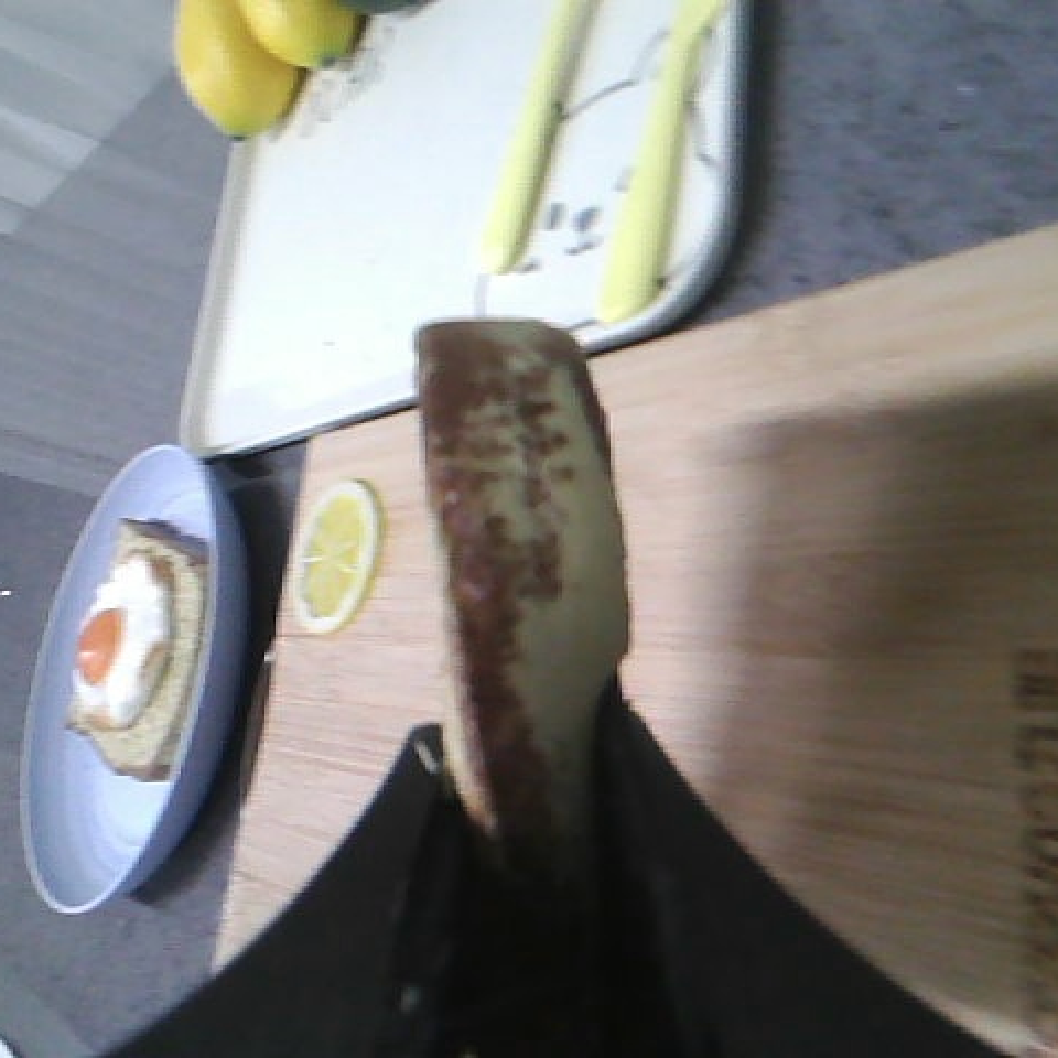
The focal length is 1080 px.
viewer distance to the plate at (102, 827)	21.4 in
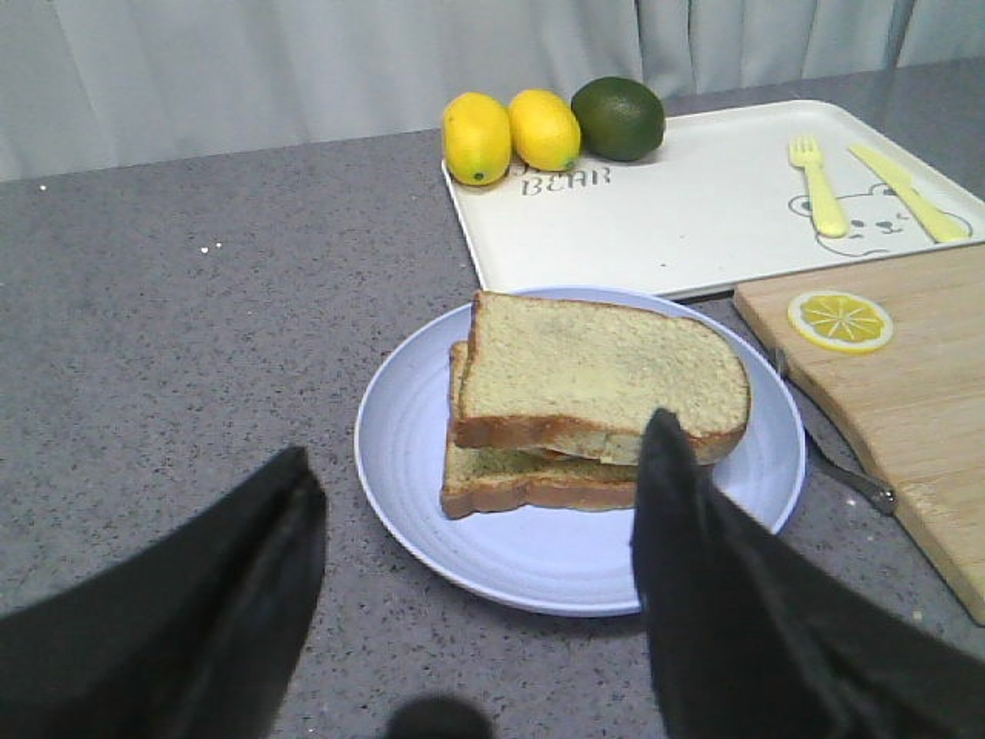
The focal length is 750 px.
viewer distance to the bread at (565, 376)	14.5 in
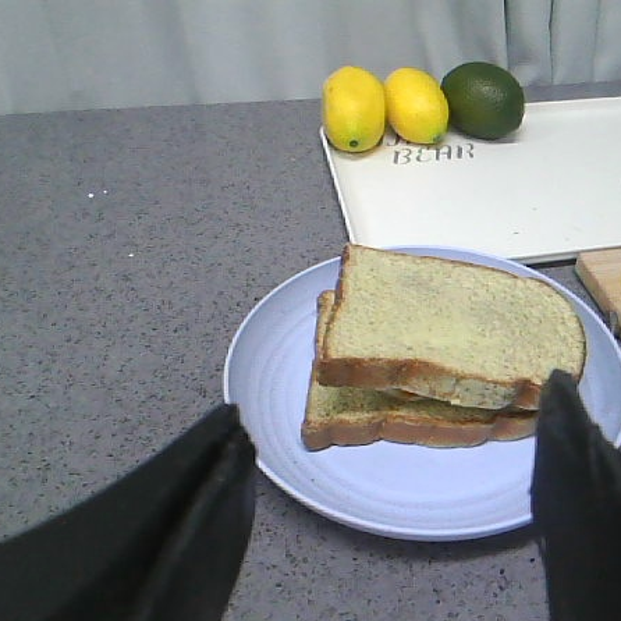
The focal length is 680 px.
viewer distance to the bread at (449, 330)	14.4 in
